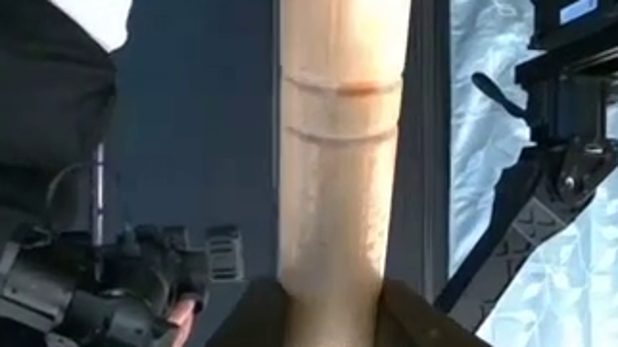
> Work out how far the surface at (423, 150) is from the camera's viewpoint.
2.05 m
> Estimate the distance between the camera and the surface at (467, 225).
2.03 m
> Taking depth into account, what's the distance between the surface at (467, 225) and the surface at (175, 22)?
1.11 m
> what is distance of the surface at (229, 163) to the camera
1.80 m
> Report the depth value at the surface at (394, 334).
0.08 m
> Depth to the surface at (592, 269), please.
2.06 m
